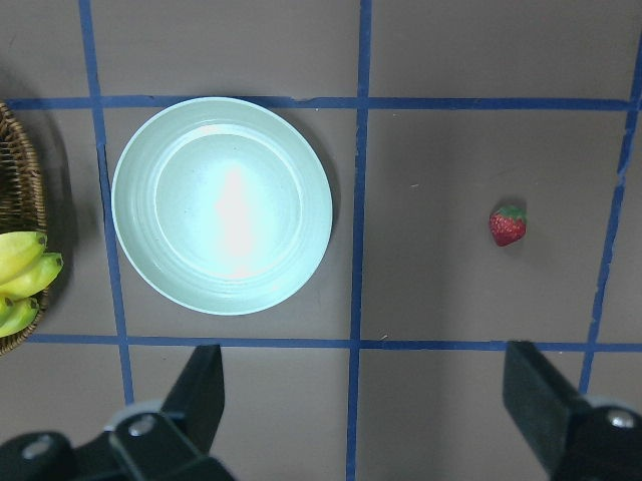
[INFO] the small red strawberry at 507,224 L/R: right
[INFO] measured fingertip distance to the plate at 222,199 (mm): 306
[INFO] end effector to the small red strawberry at 507,224 axial (mm): 268
